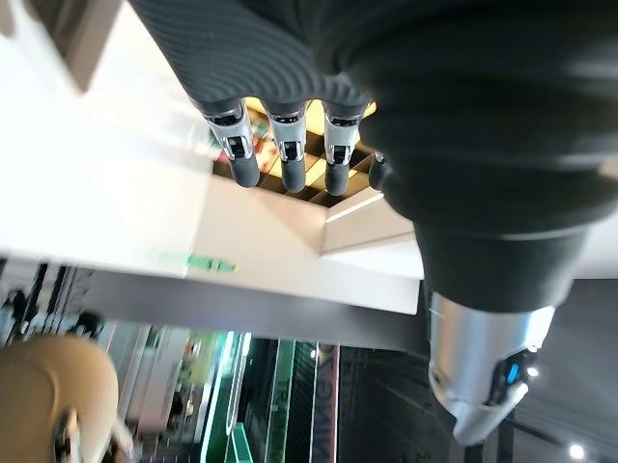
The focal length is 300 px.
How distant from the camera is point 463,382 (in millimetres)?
88

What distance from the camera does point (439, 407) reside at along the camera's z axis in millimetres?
101

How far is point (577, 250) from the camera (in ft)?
0.20

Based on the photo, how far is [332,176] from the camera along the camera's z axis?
0.616ft

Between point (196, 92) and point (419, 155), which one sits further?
point (196, 92)

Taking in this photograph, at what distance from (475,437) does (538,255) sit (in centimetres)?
7.2

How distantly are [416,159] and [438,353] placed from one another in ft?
0.19

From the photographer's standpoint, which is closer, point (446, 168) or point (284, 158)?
point (446, 168)

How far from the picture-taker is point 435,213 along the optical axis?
6.4cm

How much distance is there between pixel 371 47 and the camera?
5.4 cm

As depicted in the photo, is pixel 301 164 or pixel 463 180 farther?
pixel 301 164

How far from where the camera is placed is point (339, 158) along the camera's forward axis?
0.17 m

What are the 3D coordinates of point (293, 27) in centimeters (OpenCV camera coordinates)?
(-0.5, -4.9, 6.7)

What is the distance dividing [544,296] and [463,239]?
23 mm

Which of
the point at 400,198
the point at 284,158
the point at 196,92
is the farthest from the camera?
the point at 284,158

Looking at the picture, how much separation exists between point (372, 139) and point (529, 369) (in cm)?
7.4

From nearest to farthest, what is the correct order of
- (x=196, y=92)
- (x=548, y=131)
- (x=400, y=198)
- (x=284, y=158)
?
(x=548, y=131) < (x=400, y=198) < (x=196, y=92) < (x=284, y=158)

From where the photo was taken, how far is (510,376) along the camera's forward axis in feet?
0.27

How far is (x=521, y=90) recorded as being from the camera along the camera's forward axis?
4.8cm

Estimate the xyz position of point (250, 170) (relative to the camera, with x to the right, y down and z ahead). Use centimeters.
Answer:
(-3.7, -4.4, 17.0)

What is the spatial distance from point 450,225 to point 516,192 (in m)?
0.01

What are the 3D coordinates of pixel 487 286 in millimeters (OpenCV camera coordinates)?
(38, 9, 68)

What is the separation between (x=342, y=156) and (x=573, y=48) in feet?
0.41
